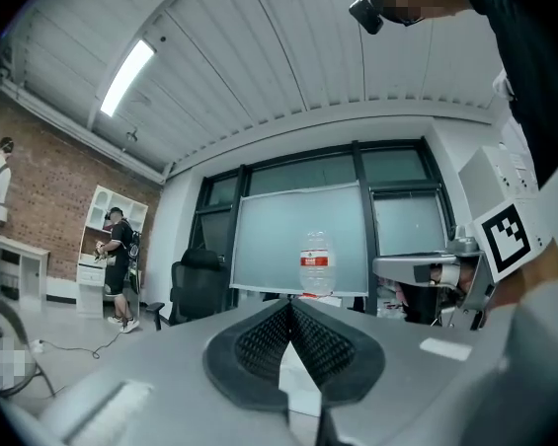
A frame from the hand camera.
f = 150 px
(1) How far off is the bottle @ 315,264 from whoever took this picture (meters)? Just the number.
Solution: 0.859
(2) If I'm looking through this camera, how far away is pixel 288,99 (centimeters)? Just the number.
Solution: 146.6
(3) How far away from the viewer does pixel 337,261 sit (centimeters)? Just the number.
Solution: 142.2
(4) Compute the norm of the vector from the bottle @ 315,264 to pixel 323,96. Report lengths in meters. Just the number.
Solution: 1.809
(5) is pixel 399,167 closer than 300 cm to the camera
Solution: yes
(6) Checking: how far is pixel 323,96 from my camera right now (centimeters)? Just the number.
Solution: 137.3
